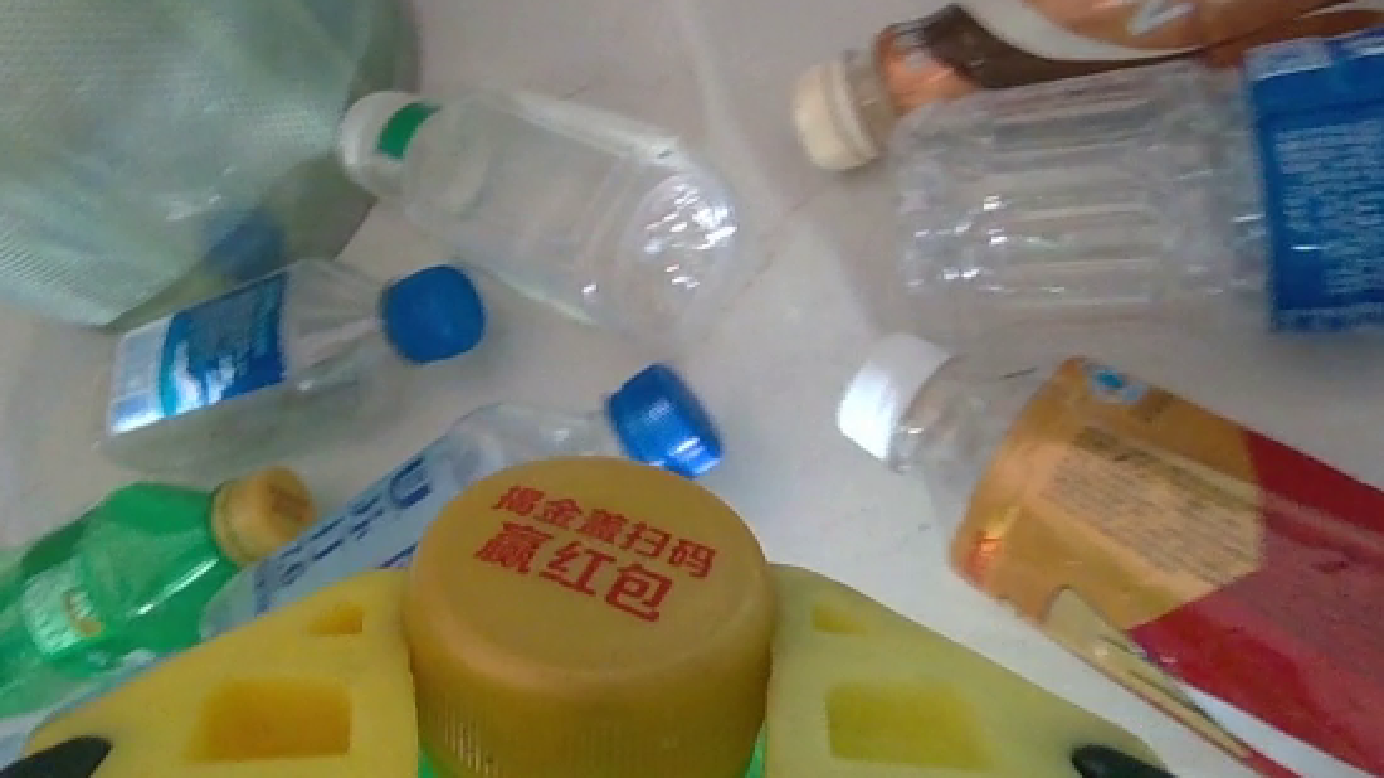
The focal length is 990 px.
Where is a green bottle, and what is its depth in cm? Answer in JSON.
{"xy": [106, 595], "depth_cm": 32.1}
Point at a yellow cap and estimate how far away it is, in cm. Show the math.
Position in the image: (587, 595)
Opposite edges: (413, 657), (768, 657)
Apparent size = 768 - 413 = 355 px
True size ≈ 2.7 cm
Distance = focal length * true size / apparent size = 990 * 2.7 / 355 = 7.5 cm
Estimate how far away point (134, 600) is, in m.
0.321
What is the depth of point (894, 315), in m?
0.282
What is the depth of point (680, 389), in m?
0.266
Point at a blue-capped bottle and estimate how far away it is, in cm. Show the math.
Position in the image: (222, 386)
Opposite edges: (255, 283), (317, 437)
Apparent size = sqrt((317 - 255)^2 + (437 - 283)^2) = 166 px
True size ≈ 5.7 cm
Distance = focal length * true size / apparent size = 990 * 5.7 / 166 = 34.0 cm
